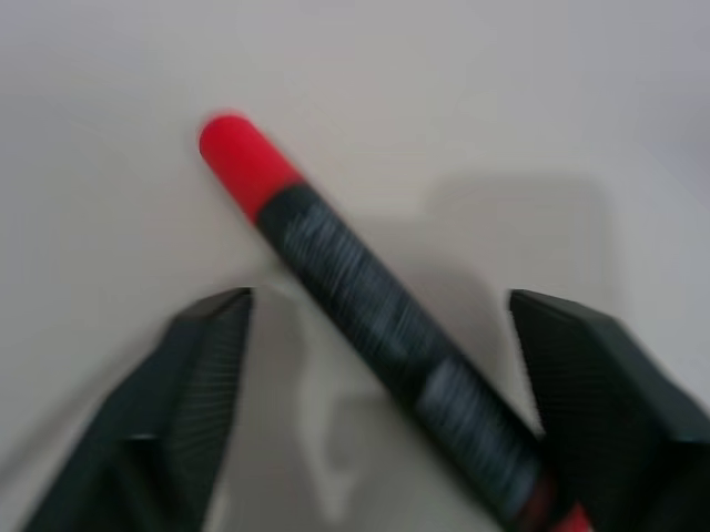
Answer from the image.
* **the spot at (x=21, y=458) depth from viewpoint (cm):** 9
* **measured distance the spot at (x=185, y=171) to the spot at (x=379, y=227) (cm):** 5
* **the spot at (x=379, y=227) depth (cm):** 11
